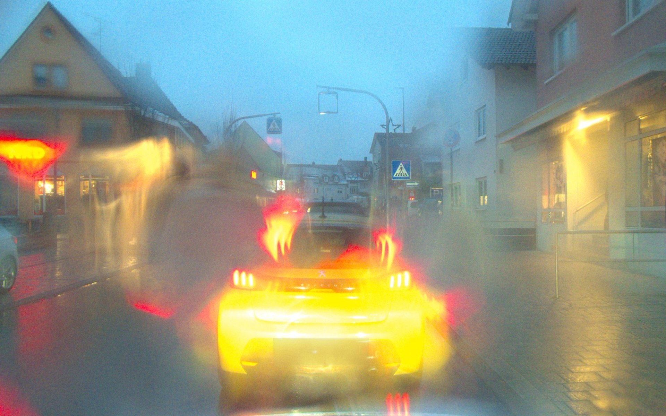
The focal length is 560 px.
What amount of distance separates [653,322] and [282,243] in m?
4.75

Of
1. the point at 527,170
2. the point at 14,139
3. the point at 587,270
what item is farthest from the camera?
the point at 14,139

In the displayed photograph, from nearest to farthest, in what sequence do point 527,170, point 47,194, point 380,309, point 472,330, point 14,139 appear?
point 380,309
point 472,330
point 527,170
point 47,194
point 14,139

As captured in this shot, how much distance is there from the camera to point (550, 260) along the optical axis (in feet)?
44.3

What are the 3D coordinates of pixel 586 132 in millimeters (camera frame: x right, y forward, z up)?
(6075, 13720, 1675)

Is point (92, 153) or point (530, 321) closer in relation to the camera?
point (530, 321)

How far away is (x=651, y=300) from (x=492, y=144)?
1440 cm

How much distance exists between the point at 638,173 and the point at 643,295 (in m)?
3.84

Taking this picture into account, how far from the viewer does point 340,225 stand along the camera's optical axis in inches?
183

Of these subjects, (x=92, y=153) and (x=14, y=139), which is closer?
(x=92, y=153)

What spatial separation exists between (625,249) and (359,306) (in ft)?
30.2

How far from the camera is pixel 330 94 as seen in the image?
2235 centimetres

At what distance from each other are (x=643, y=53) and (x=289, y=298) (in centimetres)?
715

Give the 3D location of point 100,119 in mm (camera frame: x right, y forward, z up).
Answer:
(-14421, 33967, 4898)

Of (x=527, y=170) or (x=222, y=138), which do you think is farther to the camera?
(x=222, y=138)

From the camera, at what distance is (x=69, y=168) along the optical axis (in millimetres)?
33648

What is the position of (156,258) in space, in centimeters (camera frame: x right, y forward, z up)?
(-554, 1709, -155)

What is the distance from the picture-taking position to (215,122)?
93.2 feet

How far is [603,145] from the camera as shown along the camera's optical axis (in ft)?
45.4

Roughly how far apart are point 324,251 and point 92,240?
2121 cm

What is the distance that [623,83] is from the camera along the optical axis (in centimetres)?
936

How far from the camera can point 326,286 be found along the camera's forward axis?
4.24 m

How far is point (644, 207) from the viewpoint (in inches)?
440
